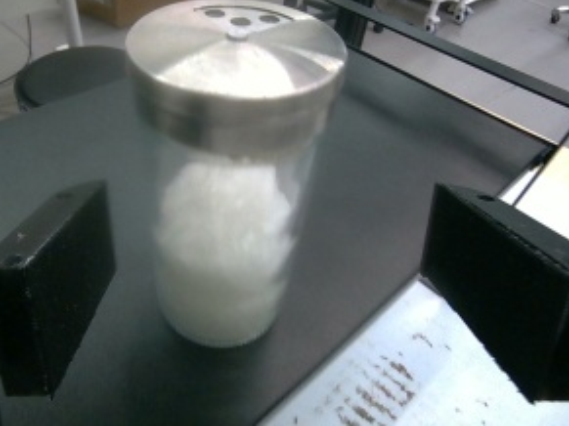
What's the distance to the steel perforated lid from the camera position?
0.086 metres

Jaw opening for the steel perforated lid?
0.043 metres

